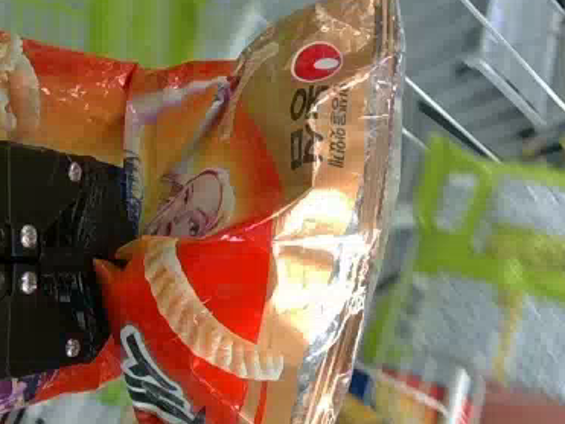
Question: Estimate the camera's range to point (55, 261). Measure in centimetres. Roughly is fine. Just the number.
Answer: 15

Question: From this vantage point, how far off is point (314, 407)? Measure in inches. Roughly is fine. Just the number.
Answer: 5

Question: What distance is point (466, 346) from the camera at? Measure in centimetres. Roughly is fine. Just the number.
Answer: 34

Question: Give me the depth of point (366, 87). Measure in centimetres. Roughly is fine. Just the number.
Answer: 15

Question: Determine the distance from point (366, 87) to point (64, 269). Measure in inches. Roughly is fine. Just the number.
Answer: 3

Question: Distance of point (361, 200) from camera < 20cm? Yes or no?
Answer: yes

